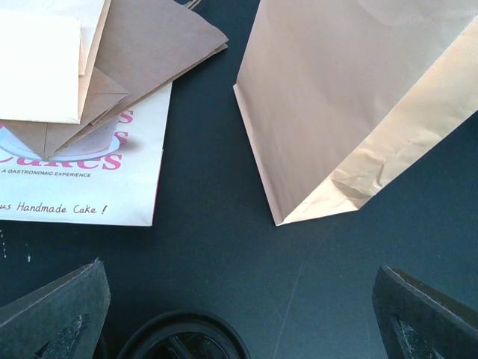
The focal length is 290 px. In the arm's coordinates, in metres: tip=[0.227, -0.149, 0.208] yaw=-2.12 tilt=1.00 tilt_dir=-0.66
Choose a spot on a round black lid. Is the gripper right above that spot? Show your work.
Round black lid: at (183, 340)
Spot straight below the gripper: (212, 319)
Gap right in the picture ≈ -0.018 m
Gap up in the picture ≈ -0.013 m
Picture right, in the arm's axes = (cos(yaw), sin(yaw)) = (cos(-2.12), sin(-2.12)) = (-0.522, -0.853)
Picture up, in the arm's axes = (-sin(yaw), cos(yaw)) = (0.853, -0.522)
Move = gap right · picture right + gap up · picture up = -0.018 · (-0.522, -0.853) + (-0.013) · (0.853, -0.522) = (-0.002, 0.022) m
New position = tip + move = (0.227, -0.149) + (-0.002, 0.022) = (0.225, -0.127) m
Distance to move = √((-0.002)² + 0.022²) = 0.022 m
Lined up (within 0.02 m)? 0.022 ≥ 0.02, so no
